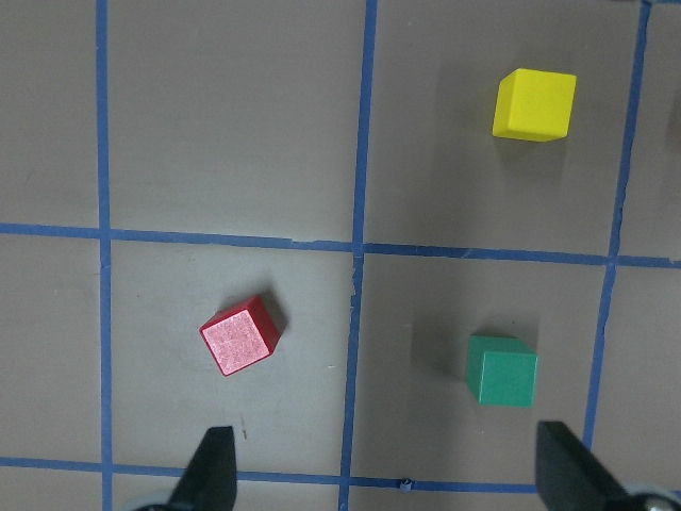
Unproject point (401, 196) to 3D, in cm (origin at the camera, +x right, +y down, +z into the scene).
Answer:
(5.4, -5.7, 45.8)

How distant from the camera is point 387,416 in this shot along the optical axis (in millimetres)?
489

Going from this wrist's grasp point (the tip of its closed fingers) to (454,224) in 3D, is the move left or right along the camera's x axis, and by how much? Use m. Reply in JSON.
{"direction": "right", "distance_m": 0.092}

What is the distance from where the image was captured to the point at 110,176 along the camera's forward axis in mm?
455

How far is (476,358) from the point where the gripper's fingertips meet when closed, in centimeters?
31.2

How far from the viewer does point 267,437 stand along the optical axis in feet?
1.614

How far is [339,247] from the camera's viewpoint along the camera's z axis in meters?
0.465

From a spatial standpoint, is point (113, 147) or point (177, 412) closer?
point (113, 147)

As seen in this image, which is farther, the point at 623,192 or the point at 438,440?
the point at 438,440

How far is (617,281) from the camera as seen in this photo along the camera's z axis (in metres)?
0.470

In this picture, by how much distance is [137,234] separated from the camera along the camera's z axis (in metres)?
0.463

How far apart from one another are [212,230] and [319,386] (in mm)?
184

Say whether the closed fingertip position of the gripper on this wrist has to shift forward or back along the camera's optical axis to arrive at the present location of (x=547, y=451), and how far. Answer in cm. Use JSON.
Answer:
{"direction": "back", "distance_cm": 2.4}

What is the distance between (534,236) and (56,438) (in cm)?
50.8

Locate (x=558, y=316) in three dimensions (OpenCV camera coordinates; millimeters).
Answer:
(206, 57, 475)

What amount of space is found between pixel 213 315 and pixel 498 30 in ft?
1.213

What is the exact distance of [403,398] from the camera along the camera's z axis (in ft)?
1.594

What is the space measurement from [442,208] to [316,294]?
14.3cm

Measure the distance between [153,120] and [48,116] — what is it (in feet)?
0.315

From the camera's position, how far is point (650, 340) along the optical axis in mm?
478

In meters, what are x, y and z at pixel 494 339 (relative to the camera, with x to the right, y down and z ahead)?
(0.143, 0.077, 0.467)

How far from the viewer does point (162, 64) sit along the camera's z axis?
441 mm

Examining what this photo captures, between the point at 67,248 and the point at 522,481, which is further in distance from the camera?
the point at 522,481

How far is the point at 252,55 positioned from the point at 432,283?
0.870 ft

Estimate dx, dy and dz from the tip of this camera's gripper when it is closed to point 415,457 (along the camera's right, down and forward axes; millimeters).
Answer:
(60, 143, 334)
